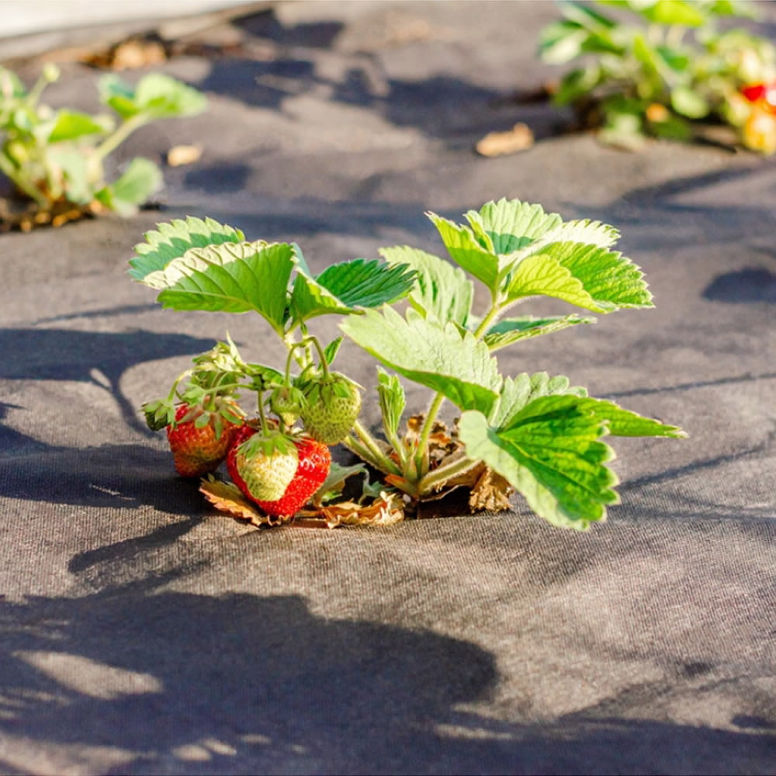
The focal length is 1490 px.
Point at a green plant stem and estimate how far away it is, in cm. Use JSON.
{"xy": [441, 396], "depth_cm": 48.9}
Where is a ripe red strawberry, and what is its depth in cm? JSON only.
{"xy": [266, 470], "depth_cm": 46.6}
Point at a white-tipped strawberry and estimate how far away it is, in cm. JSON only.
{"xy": [265, 465], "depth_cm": 46.5}
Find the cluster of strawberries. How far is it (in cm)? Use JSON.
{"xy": [261, 438], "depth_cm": 46.8}
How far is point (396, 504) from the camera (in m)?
0.519
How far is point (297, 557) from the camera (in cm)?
48.7
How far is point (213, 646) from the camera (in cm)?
45.4
